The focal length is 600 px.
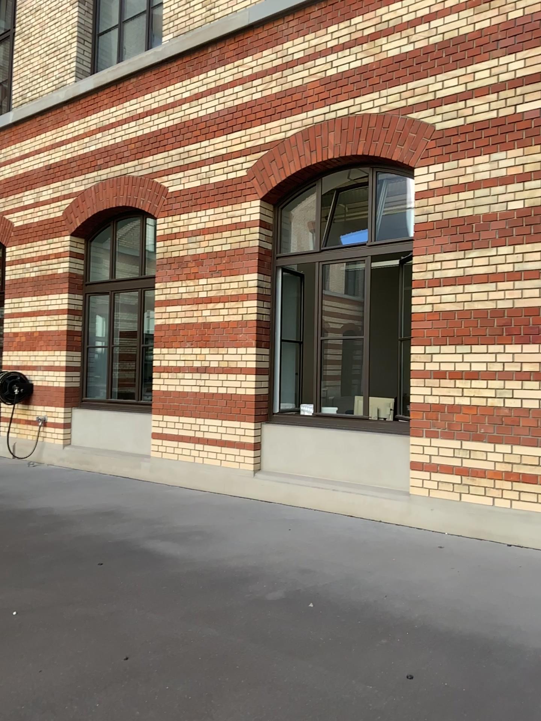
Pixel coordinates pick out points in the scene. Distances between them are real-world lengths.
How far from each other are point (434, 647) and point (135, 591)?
176cm

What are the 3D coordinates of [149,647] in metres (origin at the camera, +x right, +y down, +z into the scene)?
(-0.60, 1.42, 2.95)

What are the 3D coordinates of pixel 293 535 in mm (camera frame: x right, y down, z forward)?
(172, 1422, 4836)

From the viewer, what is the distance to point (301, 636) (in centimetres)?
308

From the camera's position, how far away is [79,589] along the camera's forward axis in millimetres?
3676

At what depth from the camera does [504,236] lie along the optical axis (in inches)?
187

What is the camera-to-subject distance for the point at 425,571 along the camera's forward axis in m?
4.00

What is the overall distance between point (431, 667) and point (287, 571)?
4.56 ft

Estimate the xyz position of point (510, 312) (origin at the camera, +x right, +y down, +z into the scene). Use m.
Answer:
(1.86, -0.36, 4.68)

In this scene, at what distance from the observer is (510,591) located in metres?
3.65

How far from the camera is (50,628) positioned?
3.15 m

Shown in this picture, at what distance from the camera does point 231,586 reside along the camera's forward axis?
3.76 m

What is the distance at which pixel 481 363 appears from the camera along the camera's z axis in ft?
16.0

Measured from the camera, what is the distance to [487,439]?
4824 millimetres
